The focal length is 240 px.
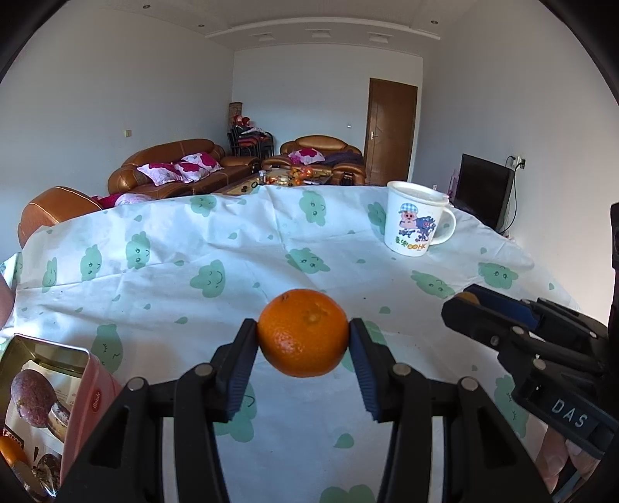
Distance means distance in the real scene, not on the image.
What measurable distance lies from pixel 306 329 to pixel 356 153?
389.8 centimetres

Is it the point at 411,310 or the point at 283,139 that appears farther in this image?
the point at 283,139

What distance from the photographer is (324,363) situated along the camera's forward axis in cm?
10.0

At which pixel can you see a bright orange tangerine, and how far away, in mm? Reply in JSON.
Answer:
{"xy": [303, 333], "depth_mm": 101}

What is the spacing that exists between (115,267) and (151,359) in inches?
7.56

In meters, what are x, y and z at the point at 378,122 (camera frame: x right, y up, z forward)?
(1.349, 2.537, 3.513)

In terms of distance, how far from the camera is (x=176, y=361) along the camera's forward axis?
0.541 feet

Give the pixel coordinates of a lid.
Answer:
(419, 191)

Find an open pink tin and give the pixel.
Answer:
[58,406]

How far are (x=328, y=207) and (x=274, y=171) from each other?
2.180 meters

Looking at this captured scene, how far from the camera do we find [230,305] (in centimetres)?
23.1

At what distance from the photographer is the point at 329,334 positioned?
10.4cm

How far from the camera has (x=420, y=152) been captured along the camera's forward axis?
11.262ft

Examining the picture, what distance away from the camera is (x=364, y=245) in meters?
0.356

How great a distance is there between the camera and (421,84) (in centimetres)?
292.5

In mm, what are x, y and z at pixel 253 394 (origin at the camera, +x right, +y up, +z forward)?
(-35, -94, 150)

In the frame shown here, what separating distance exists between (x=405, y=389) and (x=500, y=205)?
164.2 cm

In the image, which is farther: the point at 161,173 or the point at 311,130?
the point at 311,130

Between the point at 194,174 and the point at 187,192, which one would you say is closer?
the point at 187,192

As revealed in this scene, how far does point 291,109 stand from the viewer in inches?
144.12
